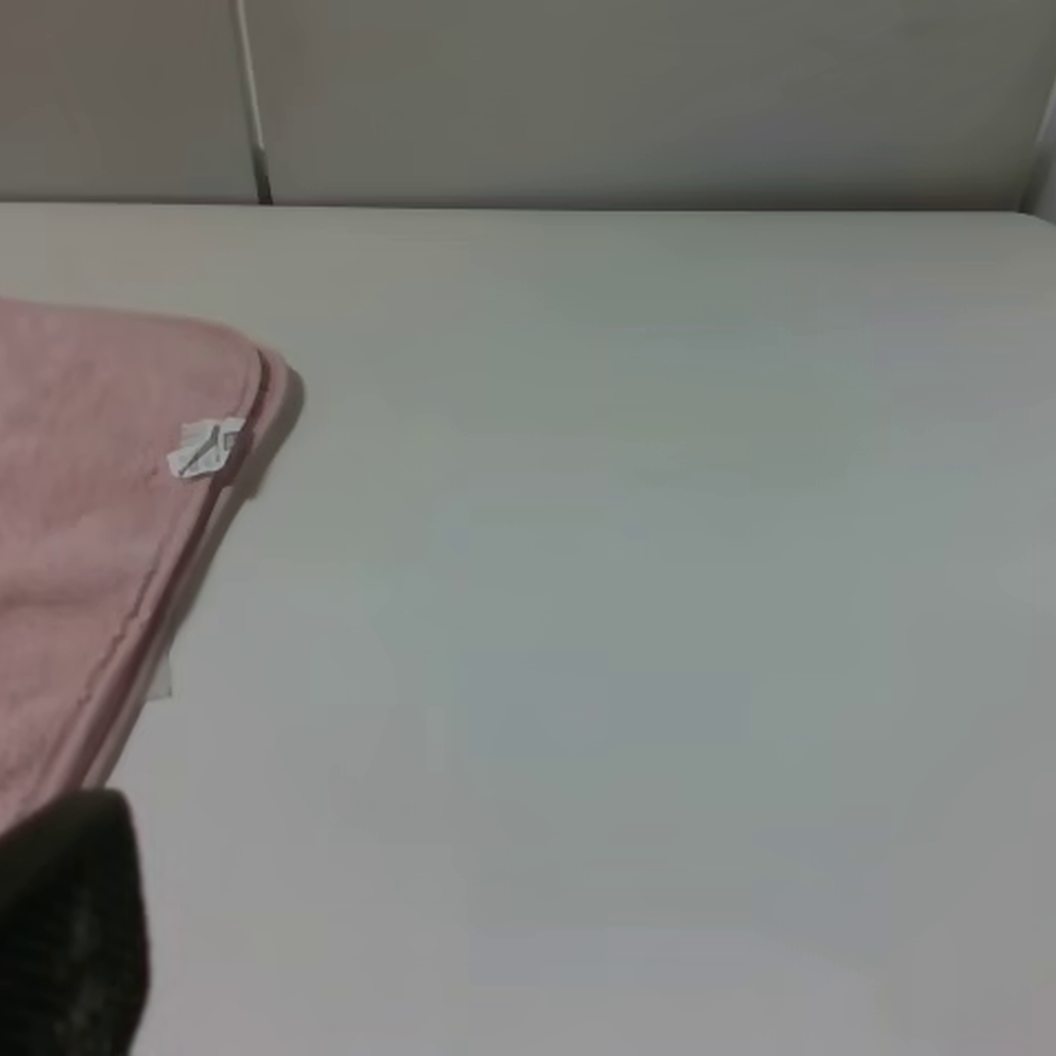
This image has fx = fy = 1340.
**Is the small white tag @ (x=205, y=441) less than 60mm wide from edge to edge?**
yes

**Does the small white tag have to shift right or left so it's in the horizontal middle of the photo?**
right

